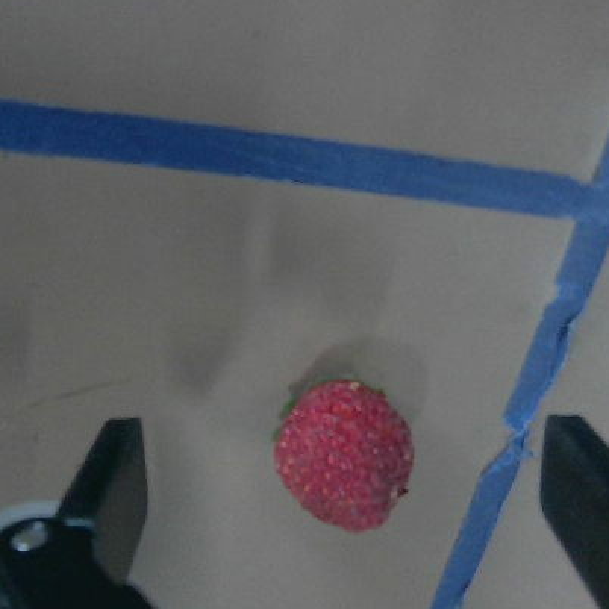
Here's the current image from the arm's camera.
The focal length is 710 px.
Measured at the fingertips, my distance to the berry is 11 millimeters.
